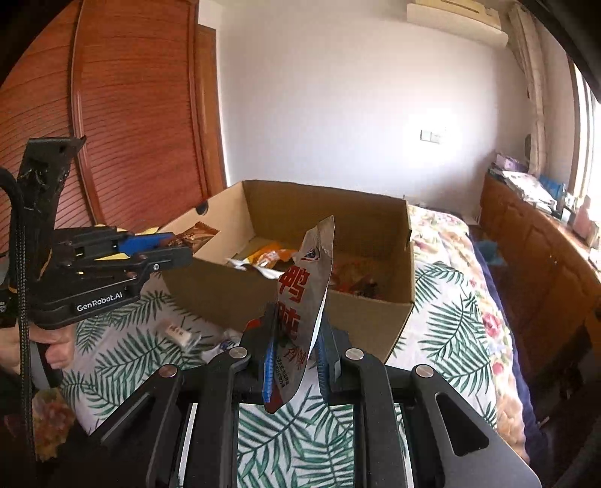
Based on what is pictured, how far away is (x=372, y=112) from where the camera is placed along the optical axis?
5.176 feet

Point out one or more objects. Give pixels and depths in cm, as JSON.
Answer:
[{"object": "leaf-print bed cover", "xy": [450, 322], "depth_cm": 27.1}, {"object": "silver-and-red pouch", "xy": [304, 300], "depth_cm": 9.6}]

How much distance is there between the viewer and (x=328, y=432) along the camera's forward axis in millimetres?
173

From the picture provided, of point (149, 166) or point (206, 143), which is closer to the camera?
point (149, 166)

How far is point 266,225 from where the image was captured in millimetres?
460

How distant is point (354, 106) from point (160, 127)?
4.843 feet

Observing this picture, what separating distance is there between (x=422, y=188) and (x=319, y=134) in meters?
1.023

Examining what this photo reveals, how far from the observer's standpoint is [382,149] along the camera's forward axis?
1.723m

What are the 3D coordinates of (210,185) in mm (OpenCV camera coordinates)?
(-517, -392, 1318)

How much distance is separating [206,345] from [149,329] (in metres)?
0.102

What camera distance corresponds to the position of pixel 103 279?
0.104 m

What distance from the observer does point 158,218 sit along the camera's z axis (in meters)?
0.989

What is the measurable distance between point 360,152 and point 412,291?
1.909m

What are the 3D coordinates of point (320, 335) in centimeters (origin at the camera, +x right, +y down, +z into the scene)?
(1.0, 3.4, 8.7)

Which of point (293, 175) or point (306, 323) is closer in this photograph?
point (306, 323)

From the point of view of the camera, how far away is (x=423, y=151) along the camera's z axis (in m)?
1.598

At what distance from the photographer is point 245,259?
1.286 ft

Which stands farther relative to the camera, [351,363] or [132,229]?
[132,229]
